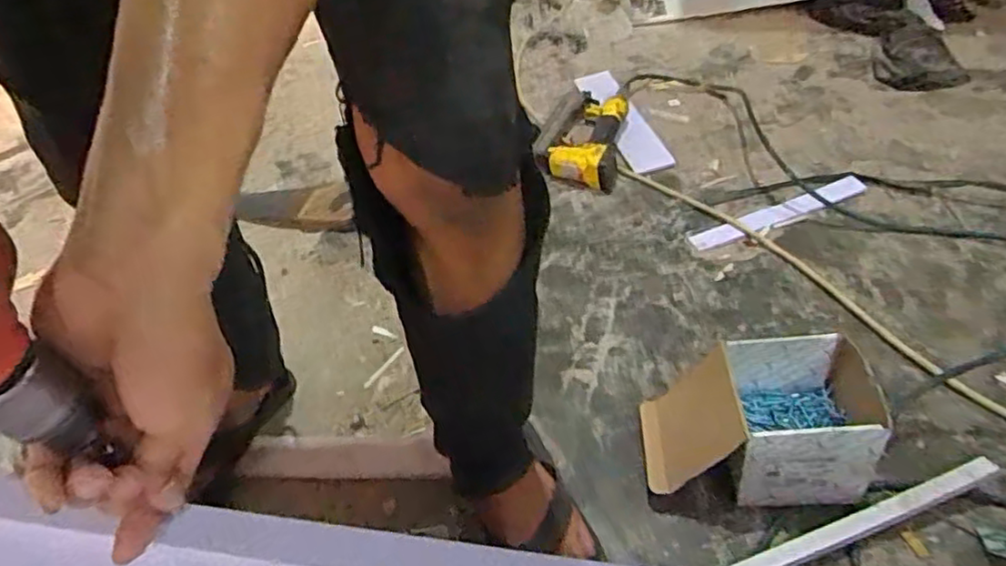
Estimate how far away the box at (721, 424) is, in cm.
69.8
